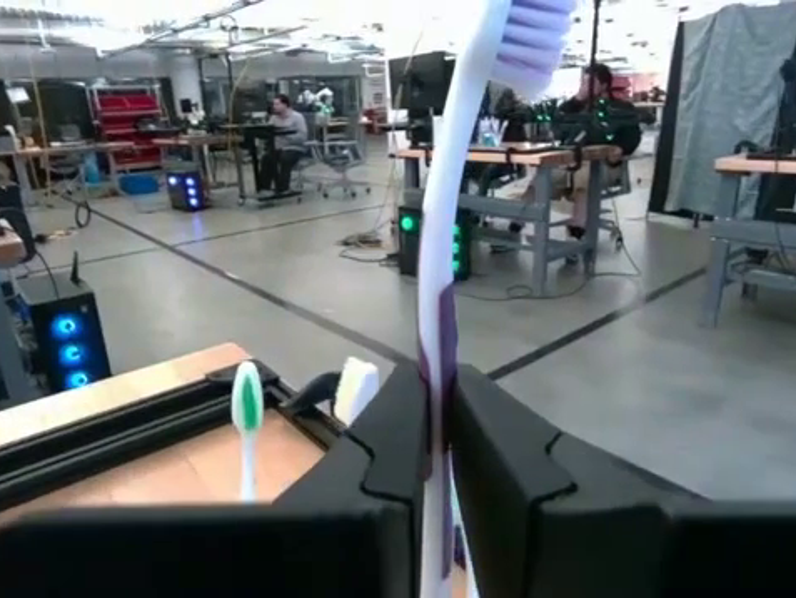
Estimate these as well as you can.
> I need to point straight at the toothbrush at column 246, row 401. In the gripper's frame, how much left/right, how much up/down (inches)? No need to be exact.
3 inches to the left; 3 inches down
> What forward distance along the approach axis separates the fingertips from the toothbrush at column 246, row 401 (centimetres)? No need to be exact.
~11 centimetres
